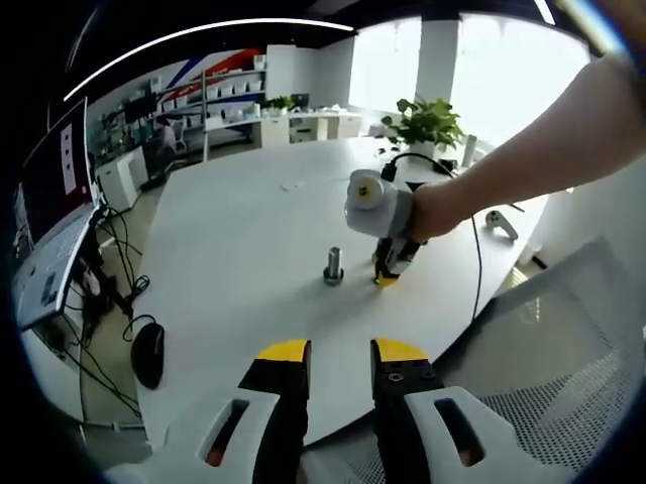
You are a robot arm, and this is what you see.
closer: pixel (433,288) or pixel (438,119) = pixel (433,288)
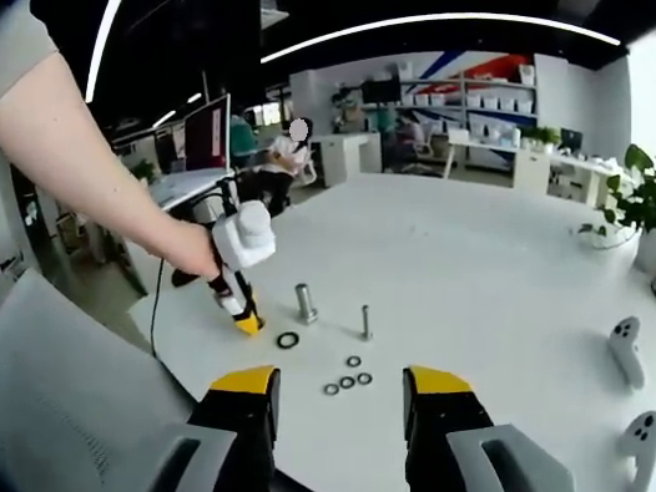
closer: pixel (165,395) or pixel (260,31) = pixel (165,395)
